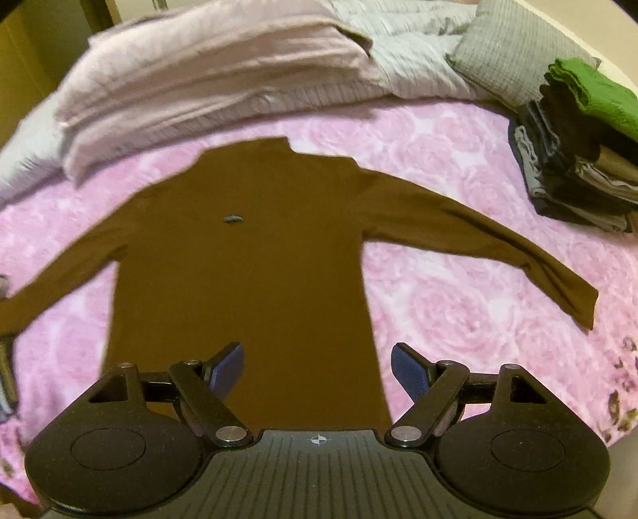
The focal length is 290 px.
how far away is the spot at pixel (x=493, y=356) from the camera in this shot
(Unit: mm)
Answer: 355mm.
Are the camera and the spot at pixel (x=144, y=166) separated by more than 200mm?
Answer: Yes.
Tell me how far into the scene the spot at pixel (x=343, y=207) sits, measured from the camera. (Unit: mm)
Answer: 472mm.
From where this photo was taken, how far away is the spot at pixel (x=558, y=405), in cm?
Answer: 5.6cm.
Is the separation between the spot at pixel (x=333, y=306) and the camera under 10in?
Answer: No.
